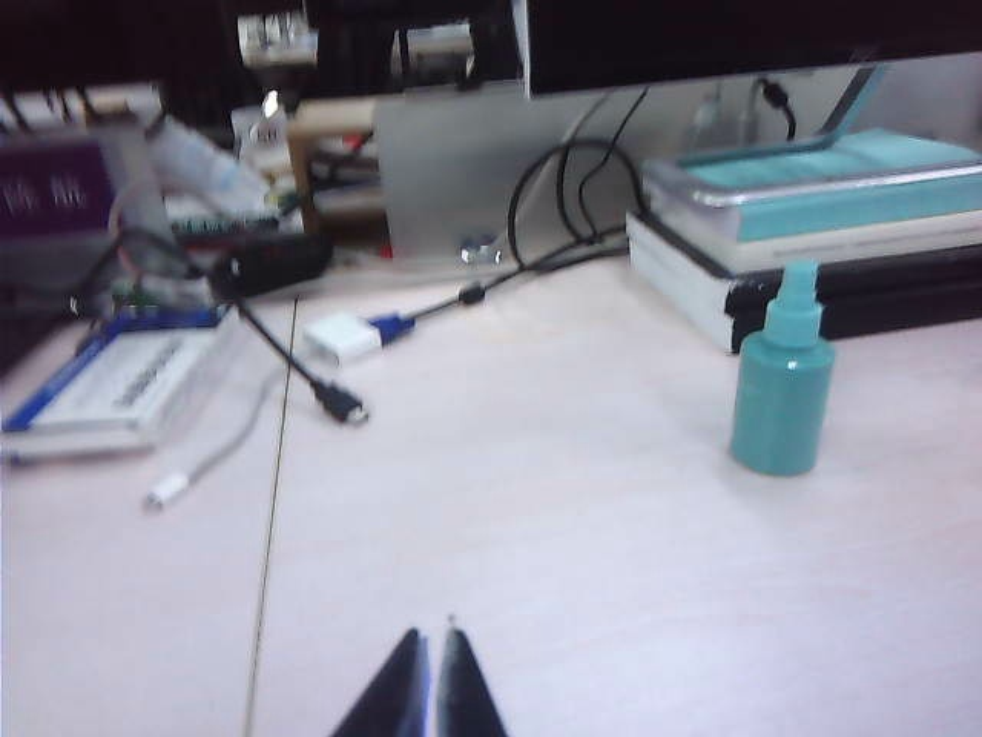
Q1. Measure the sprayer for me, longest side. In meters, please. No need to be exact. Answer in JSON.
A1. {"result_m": 0.12}

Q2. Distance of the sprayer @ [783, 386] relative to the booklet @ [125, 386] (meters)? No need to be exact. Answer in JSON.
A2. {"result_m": 0.42}

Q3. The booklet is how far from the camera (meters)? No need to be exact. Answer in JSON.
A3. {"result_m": 0.47}

